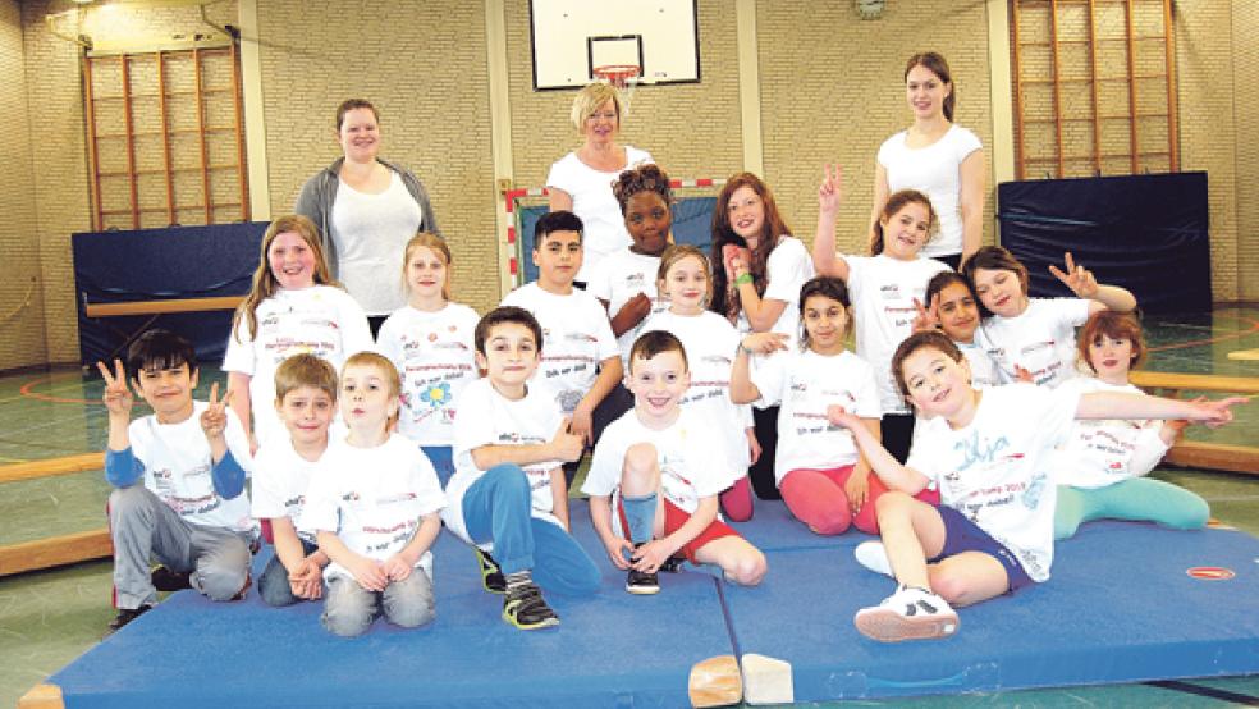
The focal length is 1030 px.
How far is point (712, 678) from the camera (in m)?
2.535
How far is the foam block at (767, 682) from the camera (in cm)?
254.3
